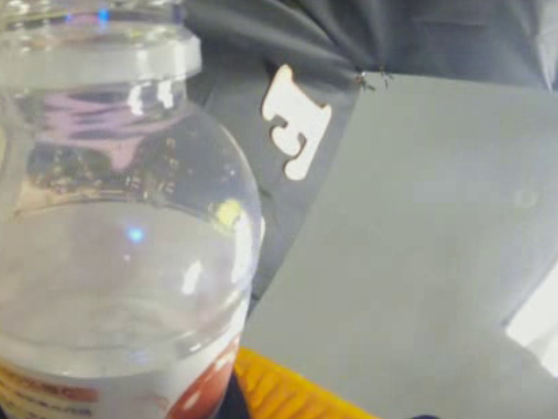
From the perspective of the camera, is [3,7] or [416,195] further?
[416,195]

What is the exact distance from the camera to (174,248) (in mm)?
74

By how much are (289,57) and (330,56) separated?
201mm

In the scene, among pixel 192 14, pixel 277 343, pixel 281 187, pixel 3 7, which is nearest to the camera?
pixel 3 7

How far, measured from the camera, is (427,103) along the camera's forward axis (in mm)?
1615

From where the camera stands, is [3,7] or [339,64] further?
[339,64]

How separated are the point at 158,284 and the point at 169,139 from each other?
2.9cm

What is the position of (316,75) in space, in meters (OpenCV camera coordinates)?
(0.147, -0.496, 1.416)

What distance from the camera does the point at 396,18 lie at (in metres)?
1.158

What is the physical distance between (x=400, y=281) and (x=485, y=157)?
60.3cm

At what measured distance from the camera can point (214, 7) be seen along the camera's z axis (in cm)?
98.9

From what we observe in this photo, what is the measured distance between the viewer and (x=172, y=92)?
7.4 cm

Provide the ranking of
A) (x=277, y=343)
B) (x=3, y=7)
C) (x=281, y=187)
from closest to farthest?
(x=3, y=7) → (x=281, y=187) → (x=277, y=343)

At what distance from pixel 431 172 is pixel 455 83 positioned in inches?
16.30

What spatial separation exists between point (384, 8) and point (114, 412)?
1.289m

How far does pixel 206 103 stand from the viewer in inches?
42.19

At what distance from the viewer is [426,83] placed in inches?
63.80

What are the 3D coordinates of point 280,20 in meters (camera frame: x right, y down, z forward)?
(0.037, -0.611, 1.184)

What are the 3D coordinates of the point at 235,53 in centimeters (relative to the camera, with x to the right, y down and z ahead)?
(-9.5, -46.8, 110.5)

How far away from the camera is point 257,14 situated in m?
1.108

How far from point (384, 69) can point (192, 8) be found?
0.828 meters

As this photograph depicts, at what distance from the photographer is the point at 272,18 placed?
1.156 m

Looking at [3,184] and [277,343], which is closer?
[3,184]
